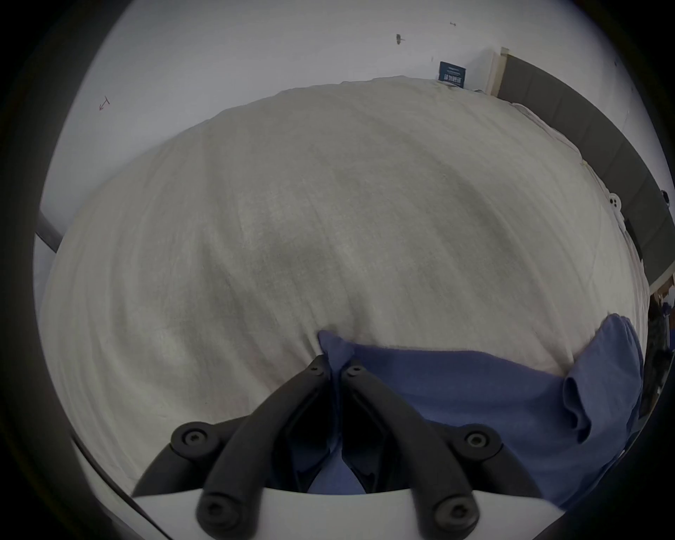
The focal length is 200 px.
### From this vantage point, how far off is the spot at pixel x=453, y=171?
approximately 161 millimetres

### Is the spot at pixel x=472, y=228 less than 90 millimetres from the camera? (Y/N)
N

### Does the spot at pixel x=235, y=325 or the spot at pixel x=188, y=163 sit farther from the camera?
the spot at pixel x=188, y=163

### Depth to the spot at pixel x=293, y=128, please.
approximately 216 millimetres

### Compute the depth of the spot at pixel x=322, y=347 in camera coordinates.
approximately 94 millimetres

### Has the spot at pixel x=264, y=309 got more than 80 millimetres of space between it and the camera? (Y/N)
Y

